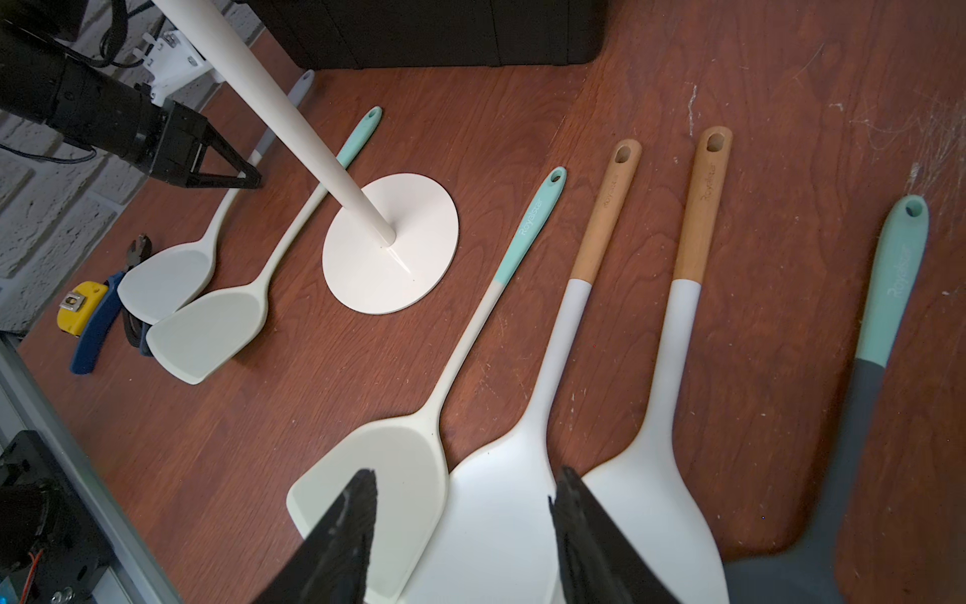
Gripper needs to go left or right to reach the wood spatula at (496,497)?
right
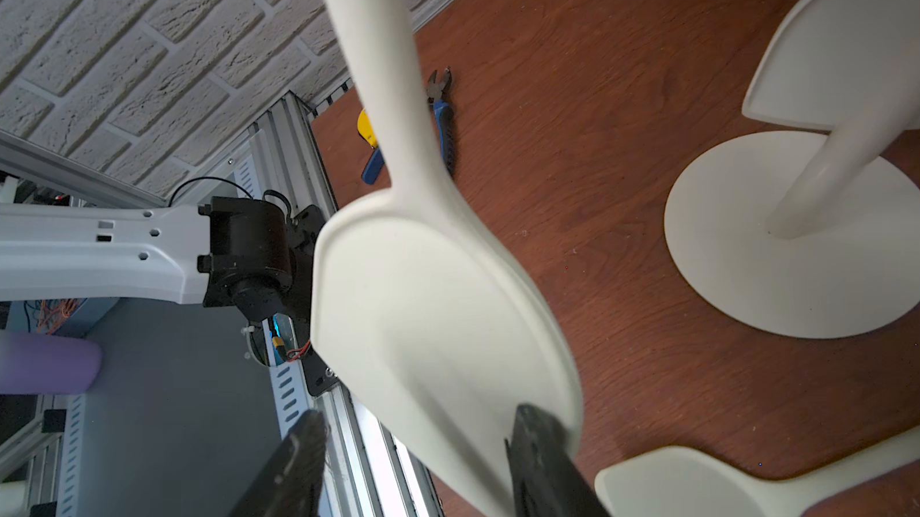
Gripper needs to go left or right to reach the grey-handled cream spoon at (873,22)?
right
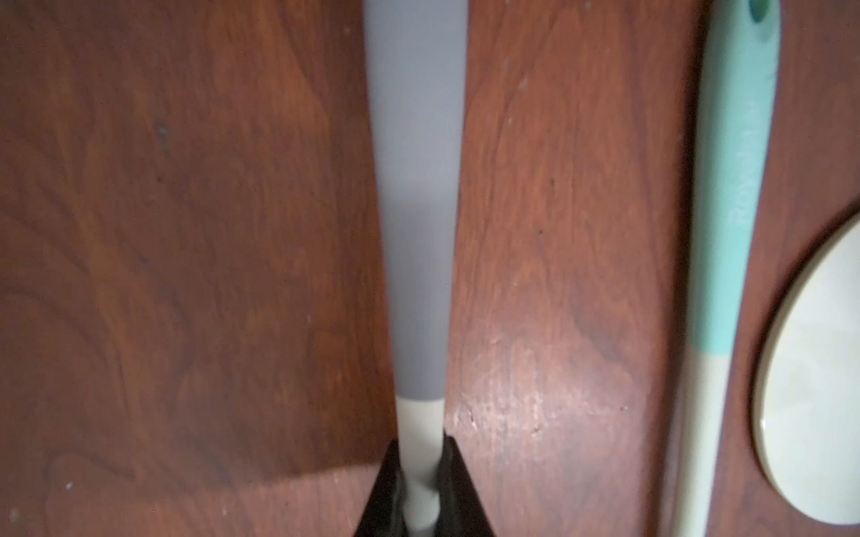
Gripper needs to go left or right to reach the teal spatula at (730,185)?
right
